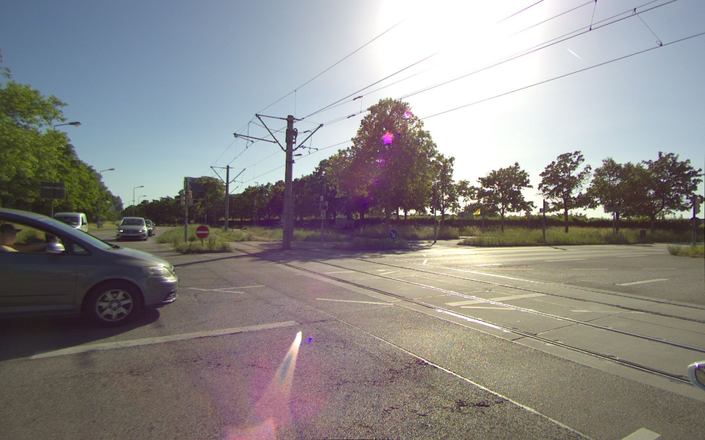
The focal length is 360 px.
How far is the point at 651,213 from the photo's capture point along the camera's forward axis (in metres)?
56.7

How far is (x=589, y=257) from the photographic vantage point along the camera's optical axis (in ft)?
55.1

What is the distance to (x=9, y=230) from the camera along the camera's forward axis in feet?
14.7

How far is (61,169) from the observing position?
46.0 metres

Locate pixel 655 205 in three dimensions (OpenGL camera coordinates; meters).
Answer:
(45.55, 2.46, -54.85)

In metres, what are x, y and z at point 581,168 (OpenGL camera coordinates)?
(29.46, 6.78, -47.04)

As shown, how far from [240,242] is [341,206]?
37940 mm

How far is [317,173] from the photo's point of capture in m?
60.7

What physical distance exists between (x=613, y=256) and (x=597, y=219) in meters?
55.7

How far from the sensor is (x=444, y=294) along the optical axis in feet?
25.0

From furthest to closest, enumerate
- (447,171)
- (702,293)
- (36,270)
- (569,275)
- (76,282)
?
(447,171) → (569,275) → (702,293) → (76,282) → (36,270)

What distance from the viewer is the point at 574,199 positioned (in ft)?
154

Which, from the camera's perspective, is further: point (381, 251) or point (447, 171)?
point (447, 171)

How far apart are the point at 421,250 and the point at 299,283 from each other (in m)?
11.3

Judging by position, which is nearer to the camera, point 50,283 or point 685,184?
point 50,283

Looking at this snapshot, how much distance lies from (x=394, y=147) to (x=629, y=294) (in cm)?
2627

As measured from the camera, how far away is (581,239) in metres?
30.7

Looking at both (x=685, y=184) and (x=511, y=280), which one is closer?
(x=511, y=280)

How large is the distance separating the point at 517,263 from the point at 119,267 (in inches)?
514

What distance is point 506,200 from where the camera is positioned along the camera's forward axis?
49.5 metres

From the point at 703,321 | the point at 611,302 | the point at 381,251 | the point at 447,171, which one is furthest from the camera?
the point at 447,171

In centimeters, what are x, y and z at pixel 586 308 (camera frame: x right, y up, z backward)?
(427, -153, -669)

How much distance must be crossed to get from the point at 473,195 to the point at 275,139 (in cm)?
3850
